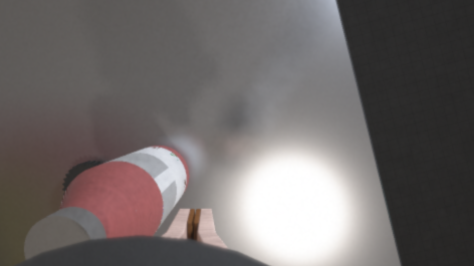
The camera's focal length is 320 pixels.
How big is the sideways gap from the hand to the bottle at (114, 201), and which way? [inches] Left: 1.6 inches.
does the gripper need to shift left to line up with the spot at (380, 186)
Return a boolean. False
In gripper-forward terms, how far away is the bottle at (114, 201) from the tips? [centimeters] Around 0.7 centimeters.
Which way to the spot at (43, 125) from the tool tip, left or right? Left.
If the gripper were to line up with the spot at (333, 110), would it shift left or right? Right.
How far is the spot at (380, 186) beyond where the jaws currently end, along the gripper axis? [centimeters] Around 12.8 centimeters.
